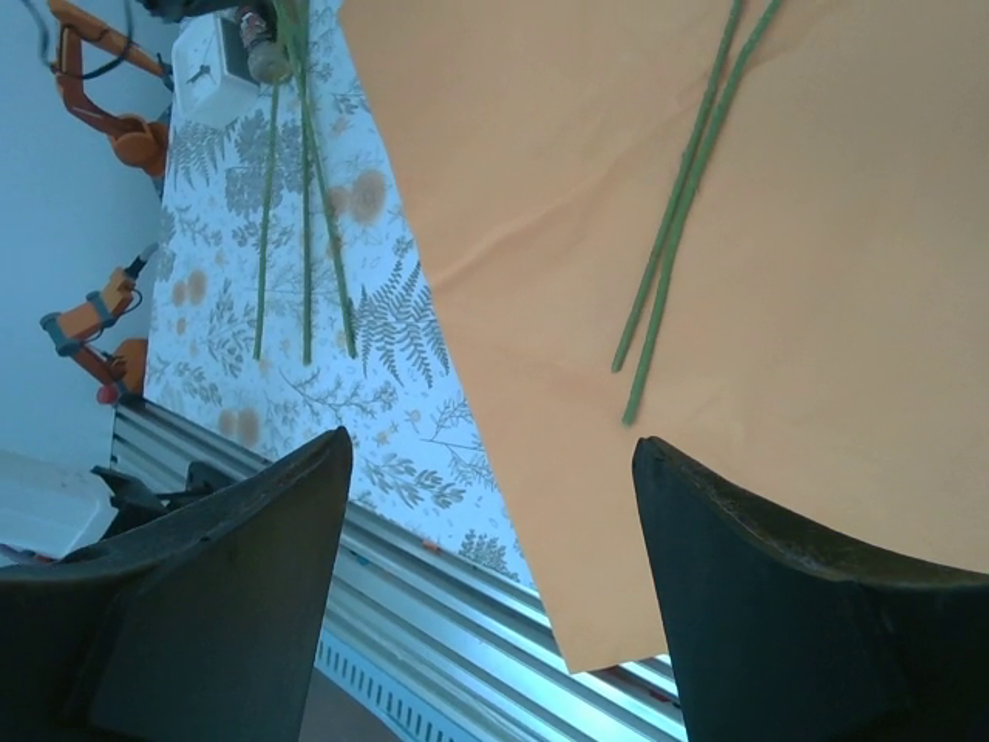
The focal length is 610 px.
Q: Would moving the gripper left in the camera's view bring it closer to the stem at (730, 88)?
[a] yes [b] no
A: [b] no
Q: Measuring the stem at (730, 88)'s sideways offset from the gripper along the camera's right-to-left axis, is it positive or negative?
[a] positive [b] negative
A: [b] negative
